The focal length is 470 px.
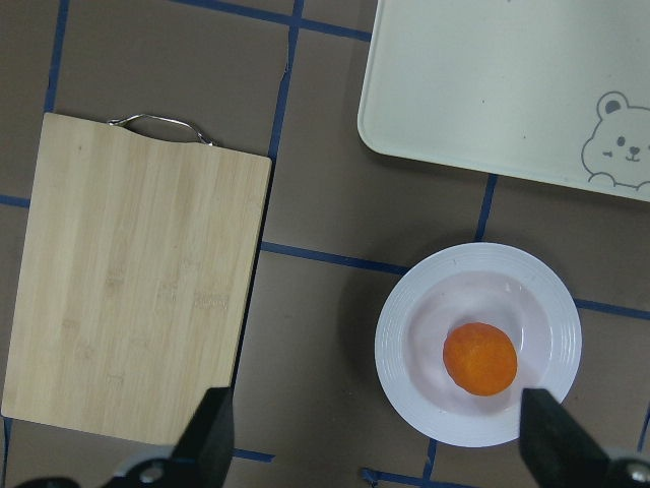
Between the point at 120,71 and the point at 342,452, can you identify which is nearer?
the point at 120,71

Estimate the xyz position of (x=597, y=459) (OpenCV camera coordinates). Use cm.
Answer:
(6.4, 5.0, 11.1)

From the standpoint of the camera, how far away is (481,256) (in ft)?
1.630

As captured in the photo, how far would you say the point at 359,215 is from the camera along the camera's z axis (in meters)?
0.520

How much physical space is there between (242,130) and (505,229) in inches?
12.20

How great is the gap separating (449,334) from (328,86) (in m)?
0.303

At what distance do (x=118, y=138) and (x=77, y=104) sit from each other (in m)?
0.059

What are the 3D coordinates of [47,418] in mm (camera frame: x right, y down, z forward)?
(-311, 191, 520)

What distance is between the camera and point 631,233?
1.737ft

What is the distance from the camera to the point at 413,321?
51.4 centimetres

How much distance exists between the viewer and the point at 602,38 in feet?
1.679

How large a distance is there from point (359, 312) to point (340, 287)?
0.035 metres

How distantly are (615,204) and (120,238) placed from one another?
0.548 metres

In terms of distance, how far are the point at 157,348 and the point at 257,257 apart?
14.8 centimetres

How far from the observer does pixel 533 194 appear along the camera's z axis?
1.717 feet

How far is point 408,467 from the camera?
0.542m

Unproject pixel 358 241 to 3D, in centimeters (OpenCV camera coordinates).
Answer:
(3.4, -0.5, 52.3)

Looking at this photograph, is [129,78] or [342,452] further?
[342,452]

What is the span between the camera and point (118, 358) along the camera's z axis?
1.698ft

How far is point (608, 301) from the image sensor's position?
534 mm
